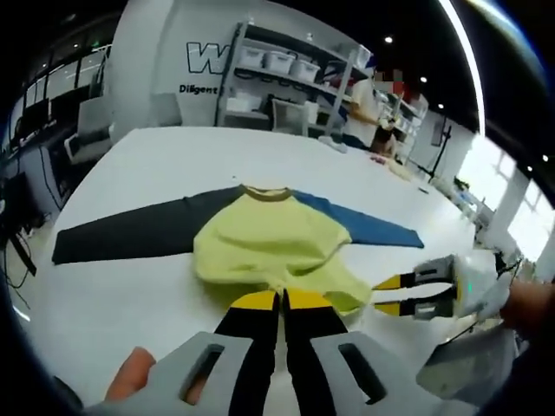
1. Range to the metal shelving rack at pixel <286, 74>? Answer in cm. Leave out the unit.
167.5
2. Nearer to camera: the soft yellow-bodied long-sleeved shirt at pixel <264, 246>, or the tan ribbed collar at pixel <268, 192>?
soft yellow-bodied long-sleeved shirt
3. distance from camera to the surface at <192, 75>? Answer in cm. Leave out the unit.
168.4
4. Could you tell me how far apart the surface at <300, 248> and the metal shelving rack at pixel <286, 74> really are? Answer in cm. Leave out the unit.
209.7
